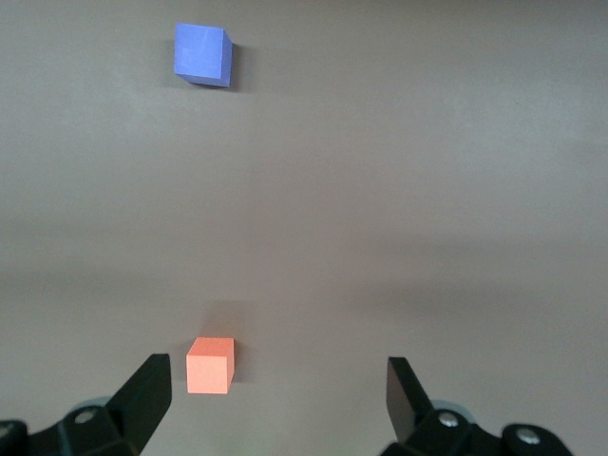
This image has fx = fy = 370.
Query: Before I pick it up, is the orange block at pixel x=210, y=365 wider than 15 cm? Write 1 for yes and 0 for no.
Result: 0
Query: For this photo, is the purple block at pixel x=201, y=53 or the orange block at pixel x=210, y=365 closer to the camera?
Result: The purple block is nearer the lens.
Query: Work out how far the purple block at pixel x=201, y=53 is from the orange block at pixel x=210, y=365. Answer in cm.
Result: 43.1 cm or so.
